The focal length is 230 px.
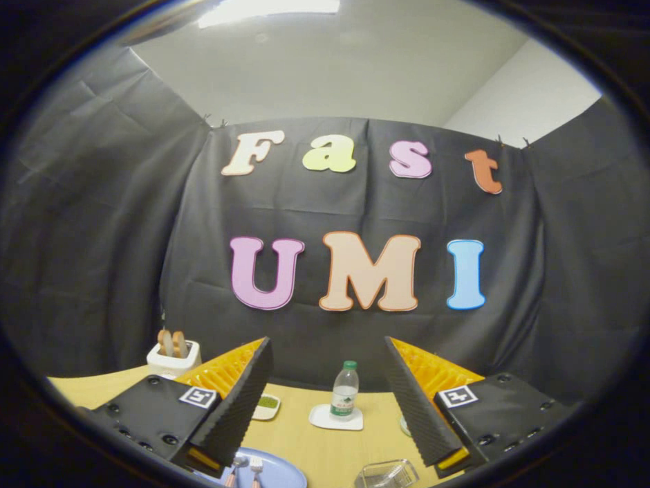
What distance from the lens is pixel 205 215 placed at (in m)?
0.891

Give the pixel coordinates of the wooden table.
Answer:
[314,446]

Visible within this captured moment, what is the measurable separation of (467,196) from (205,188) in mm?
1168

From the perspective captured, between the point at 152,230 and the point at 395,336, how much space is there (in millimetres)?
1084

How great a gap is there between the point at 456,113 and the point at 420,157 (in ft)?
5.317

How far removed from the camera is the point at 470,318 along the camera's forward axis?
0.660m

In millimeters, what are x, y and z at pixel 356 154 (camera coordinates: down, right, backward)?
(-455, 135, -929)

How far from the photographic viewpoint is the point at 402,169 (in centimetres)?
88.0

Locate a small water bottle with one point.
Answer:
[344, 390]

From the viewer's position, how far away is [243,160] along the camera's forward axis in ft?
3.272

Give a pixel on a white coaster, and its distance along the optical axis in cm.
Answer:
(328, 421), 41.7 cm

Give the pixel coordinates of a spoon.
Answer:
(237, 464)

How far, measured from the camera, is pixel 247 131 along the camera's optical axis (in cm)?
107.8

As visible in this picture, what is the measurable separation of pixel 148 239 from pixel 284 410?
0.892 m

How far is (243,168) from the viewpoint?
97.8 centimetres

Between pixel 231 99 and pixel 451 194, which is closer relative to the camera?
pixel 451 194

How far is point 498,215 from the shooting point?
0.743m

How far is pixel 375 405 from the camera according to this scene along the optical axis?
1.672ft

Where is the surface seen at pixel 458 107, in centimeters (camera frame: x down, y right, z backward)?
(-161.5, 132.2, -158.7)

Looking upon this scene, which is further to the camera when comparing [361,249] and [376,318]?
[361,249]

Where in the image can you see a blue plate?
(281, 475)

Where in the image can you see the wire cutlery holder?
(386, 475)
